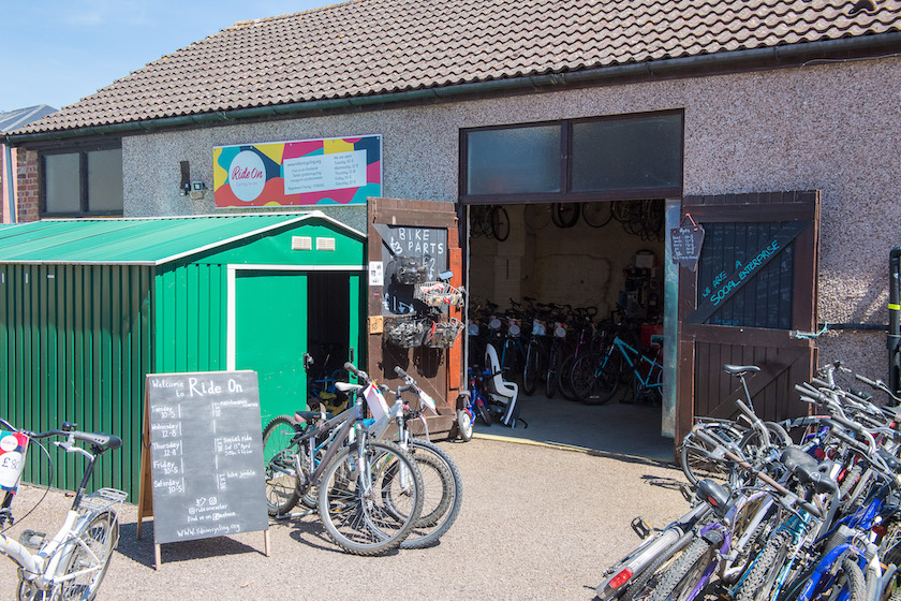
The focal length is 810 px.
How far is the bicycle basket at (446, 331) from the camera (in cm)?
782.8
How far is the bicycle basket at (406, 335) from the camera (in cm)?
755.9
